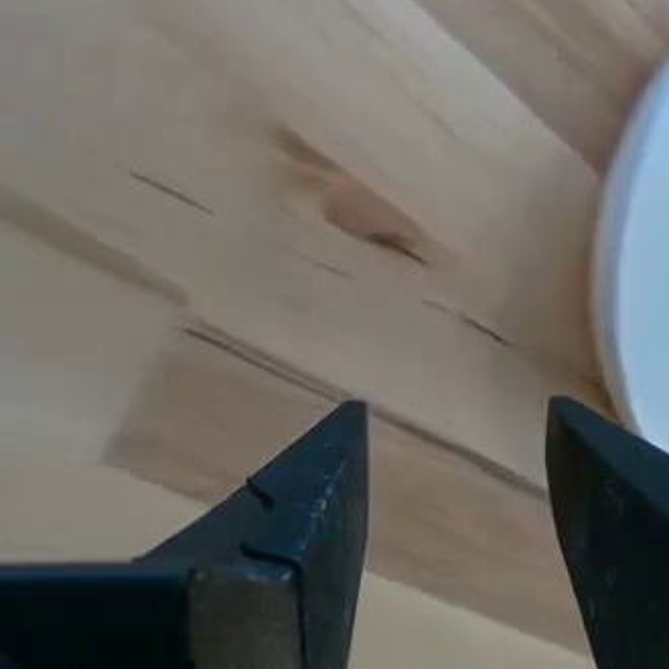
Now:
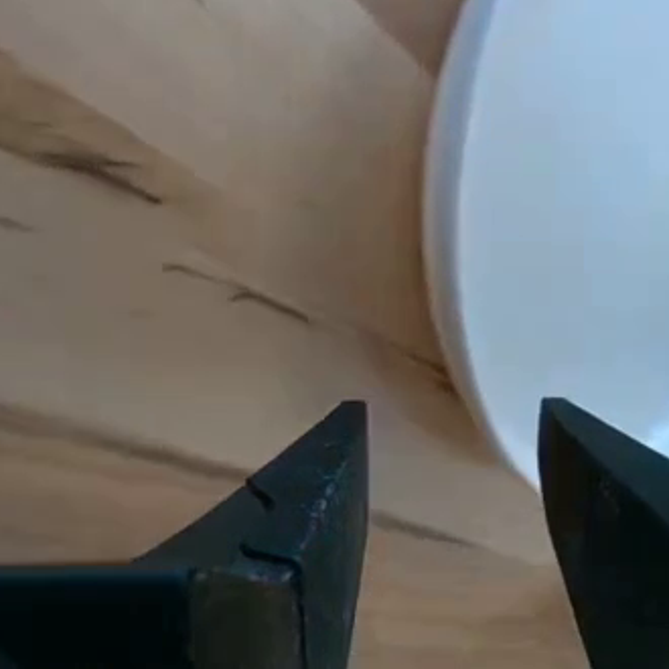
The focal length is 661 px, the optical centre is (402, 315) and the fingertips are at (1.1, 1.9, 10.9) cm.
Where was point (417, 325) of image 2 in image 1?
[584, 353]
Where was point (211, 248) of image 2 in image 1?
[451, 292]
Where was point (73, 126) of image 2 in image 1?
[387, 220]
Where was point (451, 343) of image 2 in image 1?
[610, 369]
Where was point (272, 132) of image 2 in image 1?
[494, 218]
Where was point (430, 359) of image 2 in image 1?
[592, 379]
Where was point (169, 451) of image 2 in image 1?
[413, 425]
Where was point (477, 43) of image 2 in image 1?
[639, 154]
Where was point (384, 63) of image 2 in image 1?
[568, 171]
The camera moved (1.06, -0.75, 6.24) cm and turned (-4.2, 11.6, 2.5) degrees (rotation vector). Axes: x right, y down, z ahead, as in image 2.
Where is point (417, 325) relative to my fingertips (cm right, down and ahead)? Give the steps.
Match in image 1: (584, 353)
Lens distortion: small
With the camera's turn undone = (584, 353) rotated by (4.2, -11.6, -2.5) degrees = (446, 299)
Disparity in x = 446 - 417 = 29 px
Pixels from centre = 446 - 402 = 44 px
Depth = (focal length * move right - pixels from centre * move ahead) / disparity = (661 * 1.06 - 44 * 6.24) / 29 = (700.66 - 274.56) / 29 = 426.1 / 29 = 14.7 cm
Right of the camera = (x - centre x) * depth / focal length = (417 - 402) * 14.7 / 661 = 0.3 cm
Down from the camera = (y - centre y) * depth / focal length = (325 - 315) * 14.7 / 661 = 0.2 cm
From the fingertips = (right, down, depth) - fingertips = (0.3, 0.2, 14.7) - (1.1, 1.9, 10.9) = (-0.8, -1.7, 3.8) cm
Between the fingers? no
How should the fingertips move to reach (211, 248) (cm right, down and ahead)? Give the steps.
Match in image 1: (451, 292)
Lens distortion: small
With the camera's turn undone = (451, 292) rotated by (4.2, -11.6, -2.5) degrees = (314, 244)
Disparity in x = 314 - 211 = 103 px
Pixels from centre = 314 - 402 = -88 px
Depth = (focal length * move right - pixels from centre * move ahead) / disparity = (661 * 1.06 - (-88) * 6.24) / 103 = (700.66 - (-549.12)) / 103 = 1249.78 / 103 = 12.1 cm
Right of the camera = (x - centre x) * depth / focal length = (211 - 402) * 12.1 / 661 = -3.5 cm
Down from the camera = (y - centre y) * depth / focal length = (248 - 315) * 12.1 / 661 = -1.2 cm
From the fingertips = (right, down, depth) - fingertips = (-3.5, -1.2, 12.1) - (1.1, 1.9, 10.9) = (-4.6, -3.1, 1.2) cm
Between the fingers? no
